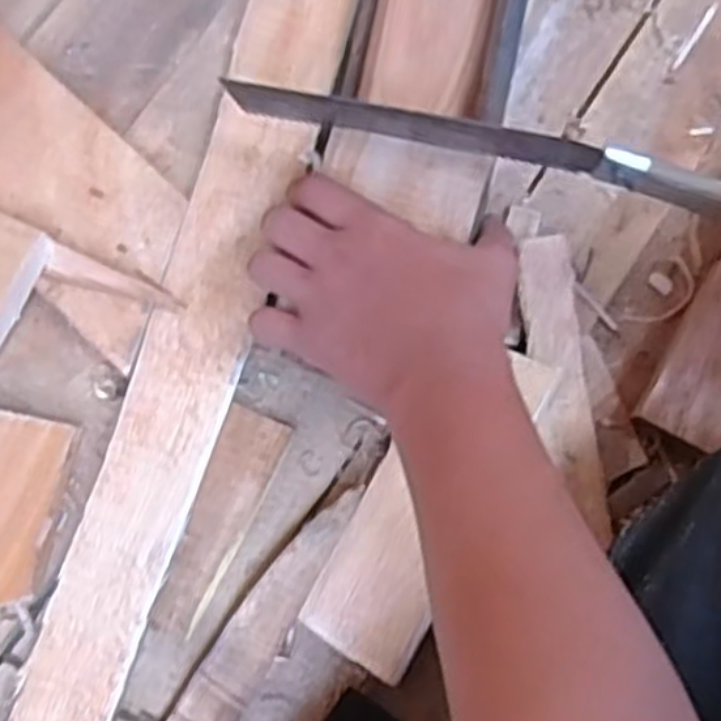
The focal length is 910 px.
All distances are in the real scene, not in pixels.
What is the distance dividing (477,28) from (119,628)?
36.1 cm

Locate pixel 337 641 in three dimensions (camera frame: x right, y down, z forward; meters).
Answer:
(-0.012, 0.143, 0.449)

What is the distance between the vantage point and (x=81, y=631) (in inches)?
17.13

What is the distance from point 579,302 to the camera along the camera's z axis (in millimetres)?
516

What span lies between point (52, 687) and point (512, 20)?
409 millimetres

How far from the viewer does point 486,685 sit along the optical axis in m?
0.260

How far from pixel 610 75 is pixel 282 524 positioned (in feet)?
1.068

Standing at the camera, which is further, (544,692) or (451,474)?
(451,474)

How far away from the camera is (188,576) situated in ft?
1.495

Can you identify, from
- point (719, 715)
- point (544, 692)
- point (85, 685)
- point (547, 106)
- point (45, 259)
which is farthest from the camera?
point (547, 106)

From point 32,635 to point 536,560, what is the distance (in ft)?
0.949

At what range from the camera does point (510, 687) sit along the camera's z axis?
0.843 ft

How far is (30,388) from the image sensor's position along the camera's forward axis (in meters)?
0.491

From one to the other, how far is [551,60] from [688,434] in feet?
0.771

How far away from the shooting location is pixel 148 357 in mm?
483

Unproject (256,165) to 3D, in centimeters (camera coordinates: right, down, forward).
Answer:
(-5.9, -10.8, 51.8)

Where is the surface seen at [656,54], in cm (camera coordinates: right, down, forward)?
(17.2, -17.7, 55.9)

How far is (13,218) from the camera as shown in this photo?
1.587 feet

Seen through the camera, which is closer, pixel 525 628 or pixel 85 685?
pixel 525 628

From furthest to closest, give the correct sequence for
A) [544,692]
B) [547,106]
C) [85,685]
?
[547,106], [85,685], [544,692]

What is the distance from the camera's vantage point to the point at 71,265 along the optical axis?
48.5cm

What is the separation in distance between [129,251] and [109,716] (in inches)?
9.64

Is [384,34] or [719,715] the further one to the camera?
[384,34]
